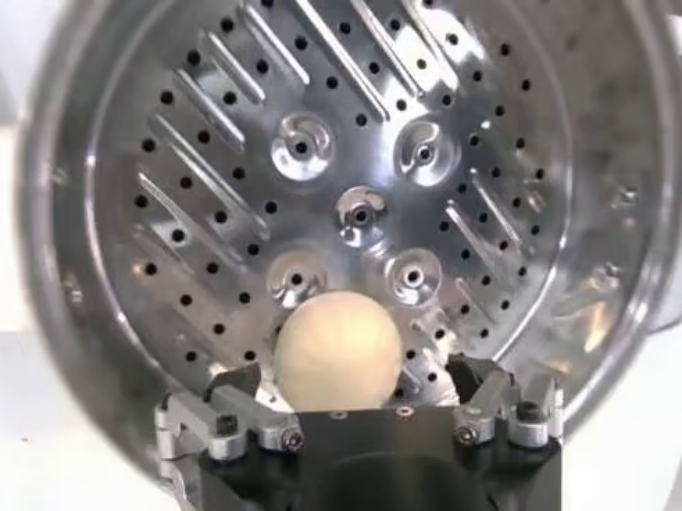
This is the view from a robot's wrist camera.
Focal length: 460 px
- the baozi @ (x=334, y=347) to the spot at (x=134, y=425) straight line: 9.8 cm
- camera range to the spot at (x=343, y=227): 26.1 cm
- the baozi @ (x=334, y=347) depth estimate: 23.5 cm
- the spot at (x=70, y=290)/the spot at (x=214, y=320) farther from lens: The spot at (x=214, y=320)
